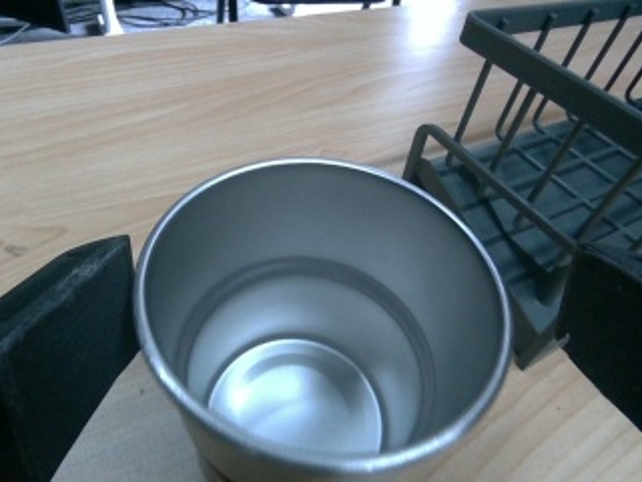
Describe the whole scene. An open cup sits between two dark gripper fingers above a light wood-look table. A dark barred rack stands to the right, and some cables and dark legs are visible beyond the table's far edge.
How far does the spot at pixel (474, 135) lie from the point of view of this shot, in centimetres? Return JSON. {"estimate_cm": 29.0}
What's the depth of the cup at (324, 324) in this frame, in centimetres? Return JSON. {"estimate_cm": 14.4}
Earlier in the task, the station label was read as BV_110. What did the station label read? The station label read BV_110.
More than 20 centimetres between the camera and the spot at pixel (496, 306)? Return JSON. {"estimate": false}
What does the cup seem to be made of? It seems to be made of metal, probably stainless steel.
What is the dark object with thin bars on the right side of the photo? It is a rack or basket with thin bars.
